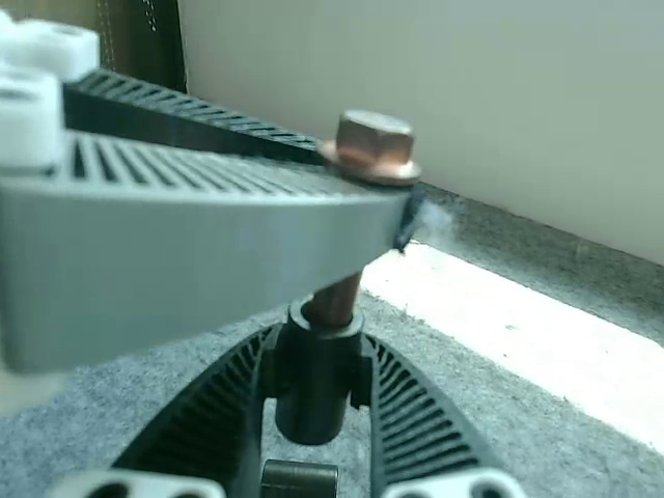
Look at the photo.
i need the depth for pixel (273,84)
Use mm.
627
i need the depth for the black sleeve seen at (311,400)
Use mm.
121
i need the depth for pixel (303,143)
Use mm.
108
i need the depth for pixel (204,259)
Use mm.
61
